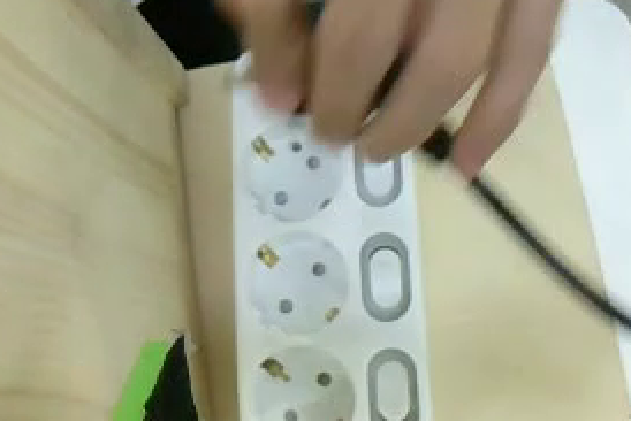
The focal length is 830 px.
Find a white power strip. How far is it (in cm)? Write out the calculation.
Pixel: (330, 281)
Opposite edges: (236, 299), (420, 290)
Span in the image = √((420 − 236)² + (299 − 290)²) = 184 px
Actual span ≈ 6.9 cm
Distance = focal length × actual span ÷ span in the image = 830 × 6.9 ÷ 184 = 31.1 cm
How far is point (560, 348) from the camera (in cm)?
32.1
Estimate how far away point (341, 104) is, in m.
0.195
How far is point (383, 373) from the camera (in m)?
0.285
